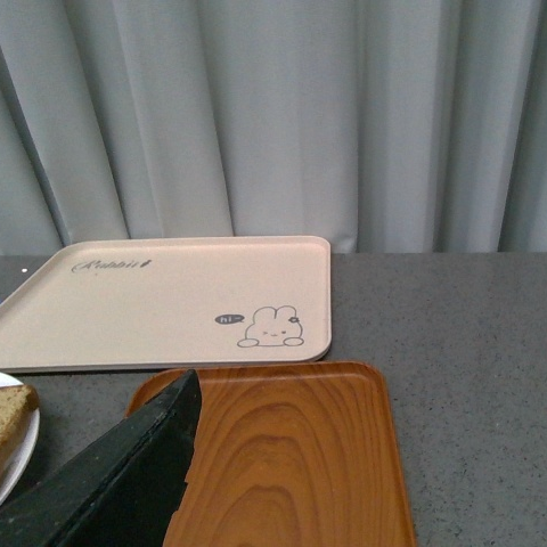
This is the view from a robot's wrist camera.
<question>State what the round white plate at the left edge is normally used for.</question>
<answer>holding food</answer>
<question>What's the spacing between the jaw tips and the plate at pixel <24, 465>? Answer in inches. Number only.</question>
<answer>13.6</answer>
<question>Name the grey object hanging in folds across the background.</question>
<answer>a curtain</answer>
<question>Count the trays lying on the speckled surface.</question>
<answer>There are two trays.</answer>
